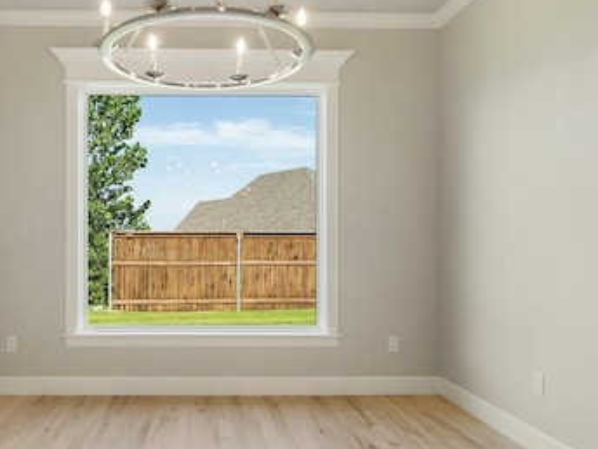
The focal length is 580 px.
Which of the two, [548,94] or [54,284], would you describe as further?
[54,284]

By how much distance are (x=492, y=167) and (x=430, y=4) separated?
4.22 feet

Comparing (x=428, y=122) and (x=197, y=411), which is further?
(x=428, y=122)

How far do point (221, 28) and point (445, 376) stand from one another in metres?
2.92

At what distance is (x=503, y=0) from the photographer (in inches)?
140

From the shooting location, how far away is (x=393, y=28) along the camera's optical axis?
14.2 feet

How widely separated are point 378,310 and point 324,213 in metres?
0.80

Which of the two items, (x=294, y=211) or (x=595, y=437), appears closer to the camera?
(x=595, y=437)

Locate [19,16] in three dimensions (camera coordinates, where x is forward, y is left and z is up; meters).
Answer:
(3.84, 1.96, 1.46)

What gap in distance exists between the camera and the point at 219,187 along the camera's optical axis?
4388 millimetres

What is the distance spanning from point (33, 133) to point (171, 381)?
2023 mm

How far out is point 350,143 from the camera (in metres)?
4.26

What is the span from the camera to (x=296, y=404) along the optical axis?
3.91 meters

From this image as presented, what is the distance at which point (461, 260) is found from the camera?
4.03m

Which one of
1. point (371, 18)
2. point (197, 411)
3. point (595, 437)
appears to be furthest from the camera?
point (371, 18)

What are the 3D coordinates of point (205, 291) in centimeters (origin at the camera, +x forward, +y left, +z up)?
(444, 73, -52)

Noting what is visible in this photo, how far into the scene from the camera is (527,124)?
10.9ft

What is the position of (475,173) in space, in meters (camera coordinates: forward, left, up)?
(3.87, -1.09, 0.32)

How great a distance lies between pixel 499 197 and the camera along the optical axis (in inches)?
141

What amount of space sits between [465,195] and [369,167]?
0.68m

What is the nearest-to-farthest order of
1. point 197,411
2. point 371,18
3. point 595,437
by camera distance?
point 595,437
point 197,411
point 371,18

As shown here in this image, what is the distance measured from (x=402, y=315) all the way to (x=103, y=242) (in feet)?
7.42

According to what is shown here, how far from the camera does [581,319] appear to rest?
2879 millimetres
